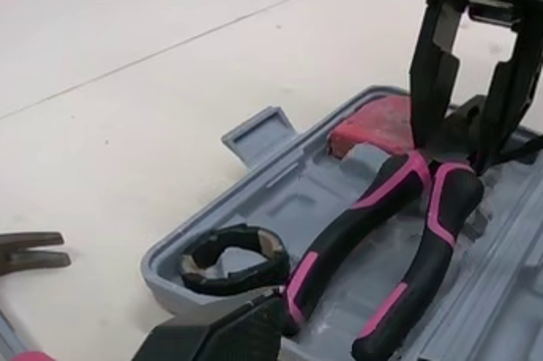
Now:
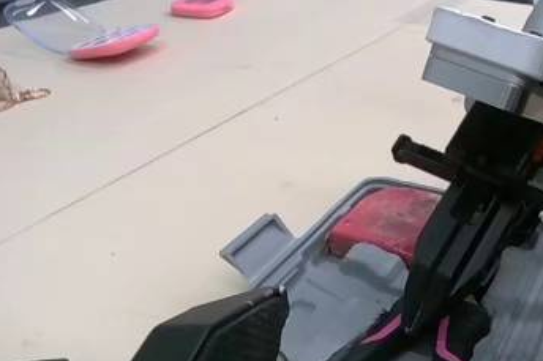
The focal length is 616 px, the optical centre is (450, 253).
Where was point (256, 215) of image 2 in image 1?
[259, 107]
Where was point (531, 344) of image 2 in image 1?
[522, 249]
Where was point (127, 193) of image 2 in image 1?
[127, 80]
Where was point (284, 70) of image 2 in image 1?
out of view
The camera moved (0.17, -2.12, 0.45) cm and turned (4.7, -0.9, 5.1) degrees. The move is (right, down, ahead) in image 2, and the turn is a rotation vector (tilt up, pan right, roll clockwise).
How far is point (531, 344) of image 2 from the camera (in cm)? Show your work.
In image 1: (522, 249)
Lens distortion: small
Corrected for the turn = (522, 249) rotated by (-4.7, 0.9, -5.1) degrees = (534, 293)
Shift in y = 293 - 344 = -51 px
Pixels from centre = 293 - 253 = 40 px
Depth = (focal length * move down - pixels from centre * move ahead) / shift = (616 * (-2.12) - 40 * 0.45) / (-51) = (-1305.92 - 18) / (-51) = -1323.92 / (-51) = 26.0 cm
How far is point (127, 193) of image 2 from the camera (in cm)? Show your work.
In image 1: (127, 80)
Lens distortion: small
Corrected for the turn = (127, 80) rotated by (-4.7, 0.9, -5.1) degrees = (133, 162)
Shift in y = 162 - 193 = -31 px
Pixels from centre = 162 - 253 = -91 px
Depth = (focal length * move down - pixels from centre * move ahead) / shift = (616 * (-2.12) - (-91) * 0.45) / (-31) = (-1305.92 - (-40.95)) / (-31) = -1264.97 / (-31) = 40.8 cm
